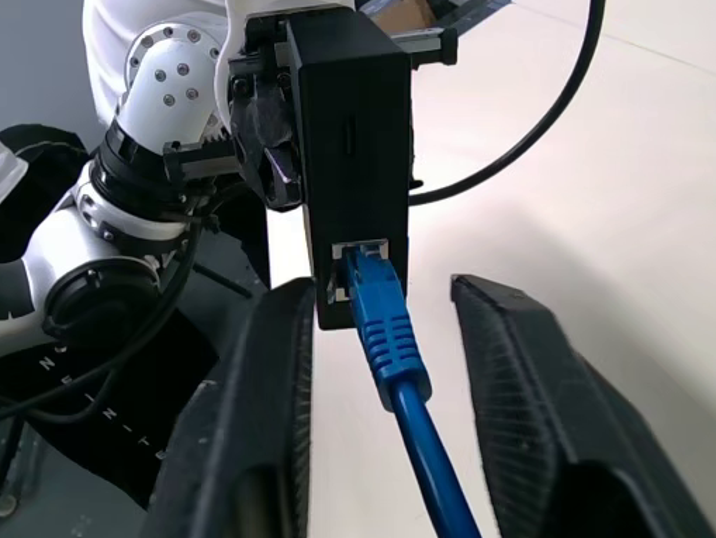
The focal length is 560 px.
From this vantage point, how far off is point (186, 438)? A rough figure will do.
6 cm

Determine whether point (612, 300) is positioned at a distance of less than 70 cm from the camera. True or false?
true

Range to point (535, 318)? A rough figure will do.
8 cm

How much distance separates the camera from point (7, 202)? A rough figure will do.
89 cm

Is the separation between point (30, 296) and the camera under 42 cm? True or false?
true

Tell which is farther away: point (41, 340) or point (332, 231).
point (41, 340)

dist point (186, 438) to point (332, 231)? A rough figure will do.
7 cm

